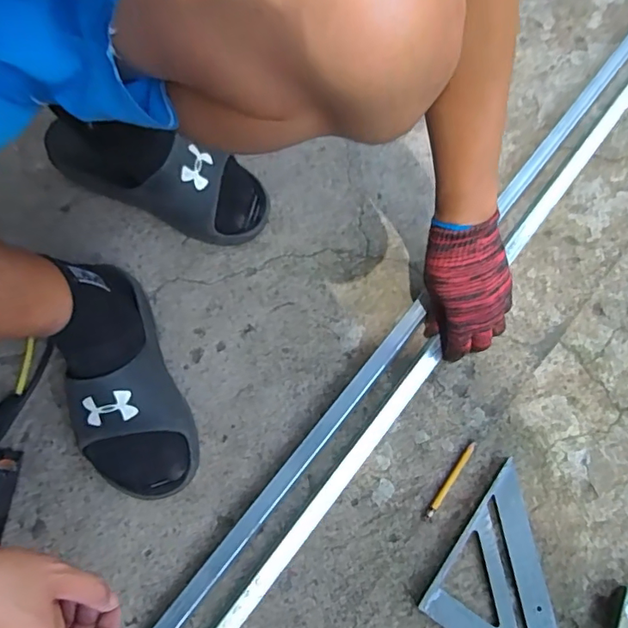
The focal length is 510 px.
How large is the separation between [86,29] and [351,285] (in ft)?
1.149

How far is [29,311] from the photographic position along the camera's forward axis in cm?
44.9

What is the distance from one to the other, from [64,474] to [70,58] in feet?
1.349

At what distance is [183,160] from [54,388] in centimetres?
30.7

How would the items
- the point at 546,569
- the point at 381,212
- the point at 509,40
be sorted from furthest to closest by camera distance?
the point at 381,212
the point at 546,569
the point at 509,40

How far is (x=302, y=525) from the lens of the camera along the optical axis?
502 millimetres

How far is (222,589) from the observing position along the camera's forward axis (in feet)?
1.628

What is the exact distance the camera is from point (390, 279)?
2.050ft

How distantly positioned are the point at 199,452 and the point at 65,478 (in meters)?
0.152

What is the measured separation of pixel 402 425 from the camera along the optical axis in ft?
1.786

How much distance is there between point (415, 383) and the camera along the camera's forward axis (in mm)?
548

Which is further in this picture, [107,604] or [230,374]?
[230,374]

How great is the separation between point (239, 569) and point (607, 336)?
0.480 m

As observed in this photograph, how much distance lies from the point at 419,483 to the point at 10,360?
19.83 inches

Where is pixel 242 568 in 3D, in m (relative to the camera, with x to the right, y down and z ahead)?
(-0.073, 0.262, 0.502)

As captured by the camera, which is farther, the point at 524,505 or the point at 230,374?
the point at 230,374

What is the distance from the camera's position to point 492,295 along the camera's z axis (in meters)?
0.496

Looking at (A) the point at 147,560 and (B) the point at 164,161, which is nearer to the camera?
(A) the point at 147,560

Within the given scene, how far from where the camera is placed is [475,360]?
1.867ft

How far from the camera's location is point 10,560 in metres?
0.350

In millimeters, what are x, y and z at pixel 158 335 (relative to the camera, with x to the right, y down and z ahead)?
(-181, 31, 635)

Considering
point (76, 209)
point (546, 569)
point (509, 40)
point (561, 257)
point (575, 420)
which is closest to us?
point (509, 40)

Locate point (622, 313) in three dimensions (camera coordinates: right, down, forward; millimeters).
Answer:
(362, -1, 559)
